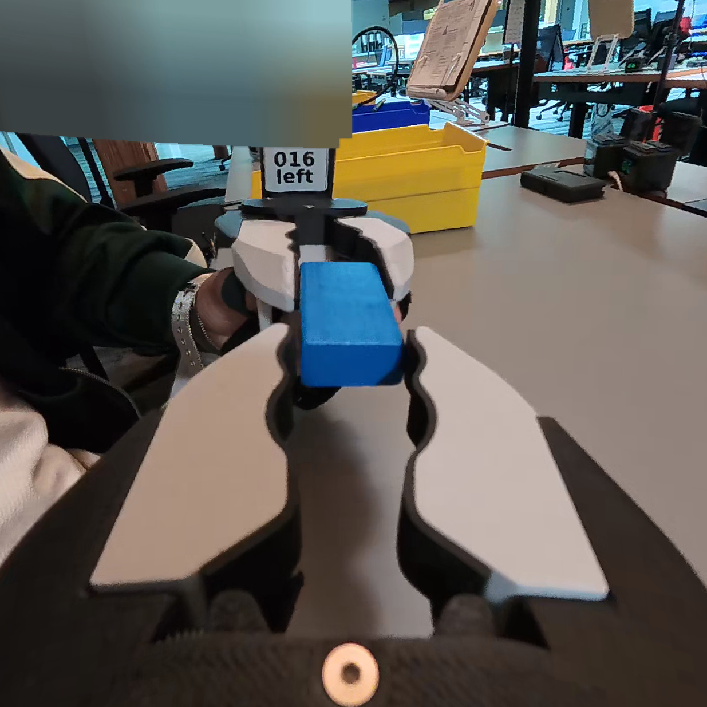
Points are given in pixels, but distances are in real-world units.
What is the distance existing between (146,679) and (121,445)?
45 millimetres

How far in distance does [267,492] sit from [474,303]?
0.379 metres

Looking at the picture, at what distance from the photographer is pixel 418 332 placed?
12.5 centimetres

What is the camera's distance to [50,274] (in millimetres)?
348

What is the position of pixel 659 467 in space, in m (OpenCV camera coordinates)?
(0.164, 0.061, 0.246)

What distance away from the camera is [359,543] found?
227mm

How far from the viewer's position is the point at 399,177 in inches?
21.51

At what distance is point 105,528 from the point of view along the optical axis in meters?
0.070

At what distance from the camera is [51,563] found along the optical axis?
0.213ft

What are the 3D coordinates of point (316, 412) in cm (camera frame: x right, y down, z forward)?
(-2.5, 4.0, 31.6)

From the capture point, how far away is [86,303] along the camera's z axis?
0.346m

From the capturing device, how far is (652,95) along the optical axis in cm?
213.4

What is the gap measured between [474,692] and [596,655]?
0.018 meters

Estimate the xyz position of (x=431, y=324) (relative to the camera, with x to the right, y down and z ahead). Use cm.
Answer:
(6.8, -2.5, 40.2)

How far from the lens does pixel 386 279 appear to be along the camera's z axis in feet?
0.562

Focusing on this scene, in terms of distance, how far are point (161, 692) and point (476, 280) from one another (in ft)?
1.492
